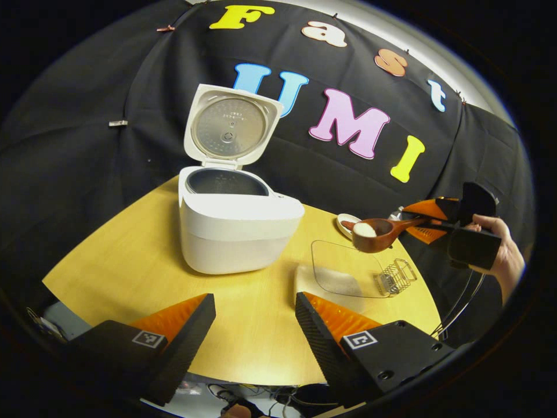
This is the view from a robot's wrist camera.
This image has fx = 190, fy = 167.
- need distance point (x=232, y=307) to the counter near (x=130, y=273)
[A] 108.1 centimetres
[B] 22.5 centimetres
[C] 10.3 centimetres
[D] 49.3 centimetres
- [B] 22.5 centimetres
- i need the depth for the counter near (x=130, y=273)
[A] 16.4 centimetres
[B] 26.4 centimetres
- [B] 26.4 centimetres
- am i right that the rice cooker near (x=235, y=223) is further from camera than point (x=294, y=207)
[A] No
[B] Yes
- [A] No
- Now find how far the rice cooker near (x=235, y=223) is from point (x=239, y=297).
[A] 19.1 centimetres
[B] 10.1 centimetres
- [A] 19.1 centimetres
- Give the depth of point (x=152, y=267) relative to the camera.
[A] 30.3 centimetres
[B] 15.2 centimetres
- [A] 30.3 centimetres
